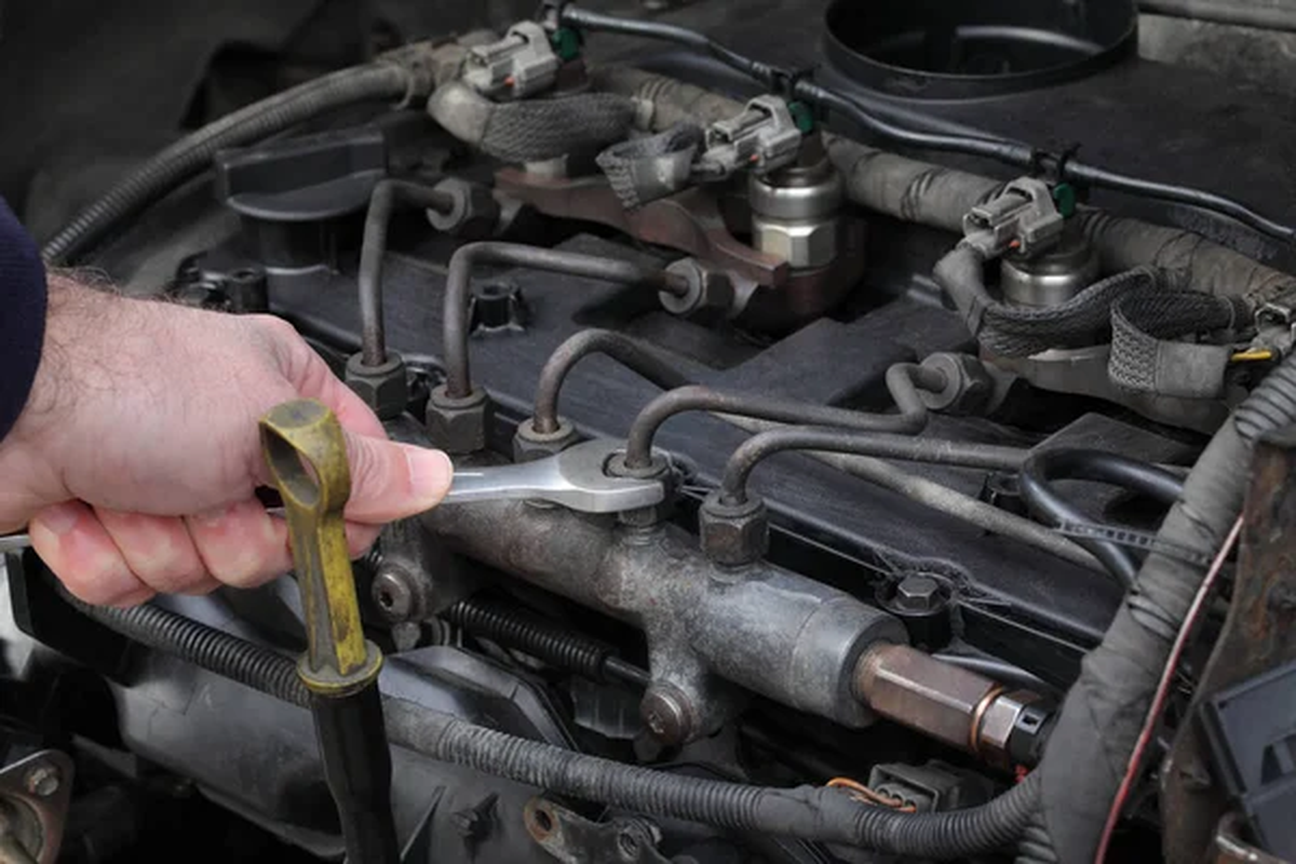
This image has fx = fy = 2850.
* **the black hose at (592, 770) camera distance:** 32.6 inches.
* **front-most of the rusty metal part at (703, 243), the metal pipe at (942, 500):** The metal pipe.
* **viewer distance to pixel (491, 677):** 36.0 inches.
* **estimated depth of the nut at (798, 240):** 38.3 inches.
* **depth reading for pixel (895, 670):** 31.3 inches.
